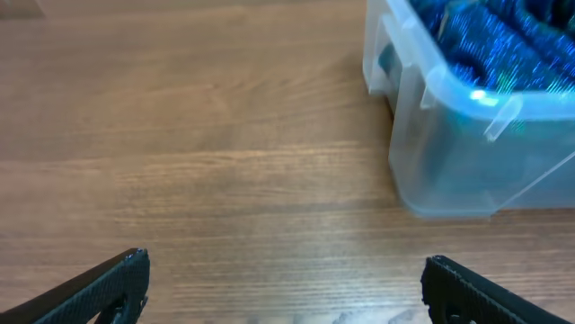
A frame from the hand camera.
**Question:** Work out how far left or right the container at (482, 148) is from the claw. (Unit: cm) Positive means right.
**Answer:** 11.6

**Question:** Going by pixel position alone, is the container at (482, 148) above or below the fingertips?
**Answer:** above

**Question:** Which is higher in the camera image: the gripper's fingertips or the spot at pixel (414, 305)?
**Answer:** the gripper's fingertips

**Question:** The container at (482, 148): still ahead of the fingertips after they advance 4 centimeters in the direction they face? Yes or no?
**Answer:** yes

